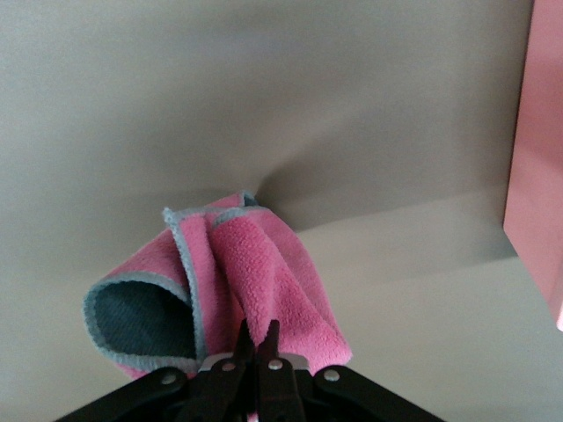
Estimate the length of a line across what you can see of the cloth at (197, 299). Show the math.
Physical size ≈ 13.8 cm
Edge pixels: (86, 325), (316, 273)
Size in the image = √((316 - 86)² + (325 - 273)²) = 236 px
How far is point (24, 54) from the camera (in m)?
0.234
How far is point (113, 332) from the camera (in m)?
0.155
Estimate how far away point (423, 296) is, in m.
0.381
